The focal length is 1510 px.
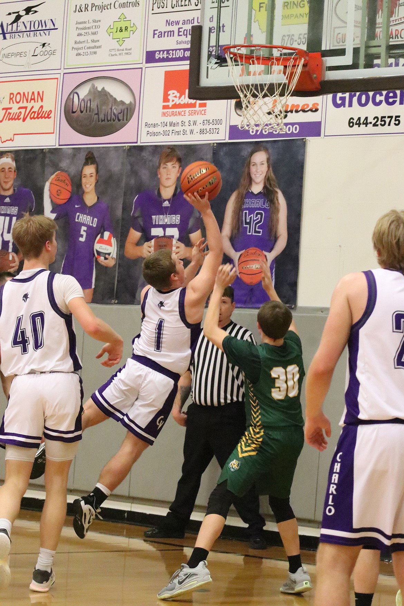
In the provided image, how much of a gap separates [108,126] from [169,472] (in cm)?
380

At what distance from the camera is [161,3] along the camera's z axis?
15367 millimetres

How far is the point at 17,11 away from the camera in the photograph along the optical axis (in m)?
17.0

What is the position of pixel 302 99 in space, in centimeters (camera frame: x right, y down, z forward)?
(93, -187, 1391)

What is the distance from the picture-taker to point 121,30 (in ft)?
51.8

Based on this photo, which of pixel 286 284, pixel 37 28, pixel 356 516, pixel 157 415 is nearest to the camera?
pixel 356 516

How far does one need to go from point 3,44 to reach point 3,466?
15.6 ft

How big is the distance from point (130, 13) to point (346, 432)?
1034 centimetres

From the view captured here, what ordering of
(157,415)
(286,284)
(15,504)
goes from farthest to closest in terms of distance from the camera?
(286,284), (157,415), (15,504)

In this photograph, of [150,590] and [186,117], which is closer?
[150,590]

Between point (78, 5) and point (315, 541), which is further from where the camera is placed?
point (78, 5)

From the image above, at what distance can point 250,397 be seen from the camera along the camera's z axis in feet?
33.2

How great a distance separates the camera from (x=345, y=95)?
44.7 ft

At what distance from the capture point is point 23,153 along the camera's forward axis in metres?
16.7

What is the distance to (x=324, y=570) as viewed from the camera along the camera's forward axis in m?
5.86

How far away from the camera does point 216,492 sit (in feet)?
31.0

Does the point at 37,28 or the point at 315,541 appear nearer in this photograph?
the point at 315,541

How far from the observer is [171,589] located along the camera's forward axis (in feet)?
29.3

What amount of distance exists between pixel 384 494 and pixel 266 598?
12.5 ft

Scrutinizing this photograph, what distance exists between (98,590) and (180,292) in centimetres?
278

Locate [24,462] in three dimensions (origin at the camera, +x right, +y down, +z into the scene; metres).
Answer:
(-1.05, 0.95, 8.95)

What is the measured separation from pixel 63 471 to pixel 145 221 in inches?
253

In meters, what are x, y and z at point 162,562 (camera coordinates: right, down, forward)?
(-0.29, 1.92, 11.14)
